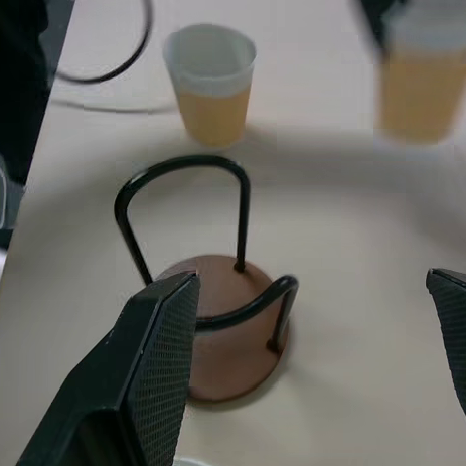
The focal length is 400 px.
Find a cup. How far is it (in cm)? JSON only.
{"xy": [208, 57], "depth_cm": 33.9}
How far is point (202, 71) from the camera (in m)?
0.343
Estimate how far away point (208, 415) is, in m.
0.250
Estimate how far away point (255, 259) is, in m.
0.309
